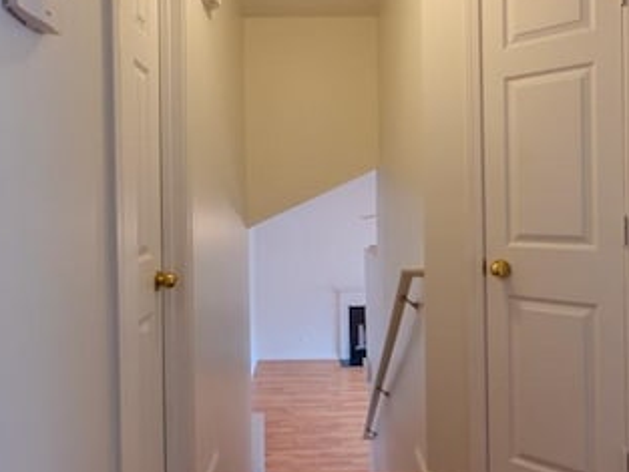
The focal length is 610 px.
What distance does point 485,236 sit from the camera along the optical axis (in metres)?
2.23

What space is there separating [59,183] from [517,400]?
1.75 meters

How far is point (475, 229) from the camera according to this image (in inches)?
88.2

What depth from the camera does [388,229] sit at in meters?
3.67

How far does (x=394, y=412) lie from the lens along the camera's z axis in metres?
3.47

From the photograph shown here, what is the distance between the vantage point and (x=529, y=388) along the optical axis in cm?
216

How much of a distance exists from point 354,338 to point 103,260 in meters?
6.87

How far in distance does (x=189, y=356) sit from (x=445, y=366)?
0.98m

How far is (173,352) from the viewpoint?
208 centimetres

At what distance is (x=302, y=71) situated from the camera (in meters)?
3.97

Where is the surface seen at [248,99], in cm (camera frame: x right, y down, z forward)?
(-43, -90, 395)

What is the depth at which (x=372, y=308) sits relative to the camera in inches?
206

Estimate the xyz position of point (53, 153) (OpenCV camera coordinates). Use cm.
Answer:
(-46, -15, 106)

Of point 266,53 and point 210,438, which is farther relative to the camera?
point 266,53

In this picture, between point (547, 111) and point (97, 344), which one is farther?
point (547, 111)

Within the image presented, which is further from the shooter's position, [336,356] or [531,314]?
[336,356]

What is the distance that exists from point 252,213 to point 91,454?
9.19 ft

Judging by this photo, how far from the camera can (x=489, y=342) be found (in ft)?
7.36

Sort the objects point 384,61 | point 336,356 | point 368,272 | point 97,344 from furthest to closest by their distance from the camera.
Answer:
point 336,356
point 368,272
point 384,61
point 97,344

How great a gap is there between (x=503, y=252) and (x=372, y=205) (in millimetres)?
5718

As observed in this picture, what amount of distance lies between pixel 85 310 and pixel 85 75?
18.5 inches

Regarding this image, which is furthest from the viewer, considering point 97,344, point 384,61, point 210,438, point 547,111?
point 384,61

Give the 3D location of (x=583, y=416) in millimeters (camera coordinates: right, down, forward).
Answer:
(883, 589, 2028)
